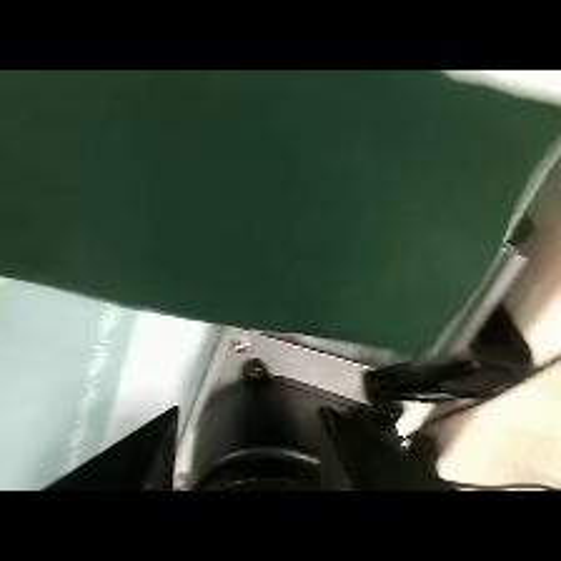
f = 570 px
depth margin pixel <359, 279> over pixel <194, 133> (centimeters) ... 4.0
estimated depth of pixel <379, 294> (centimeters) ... 29.9
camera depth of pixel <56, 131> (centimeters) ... 25.2
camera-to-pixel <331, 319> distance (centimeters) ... 30.5
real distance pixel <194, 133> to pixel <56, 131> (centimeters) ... 6.0
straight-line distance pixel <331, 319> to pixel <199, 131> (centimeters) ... 11.9
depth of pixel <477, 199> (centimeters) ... 27.9
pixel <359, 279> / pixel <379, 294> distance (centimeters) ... 1.5
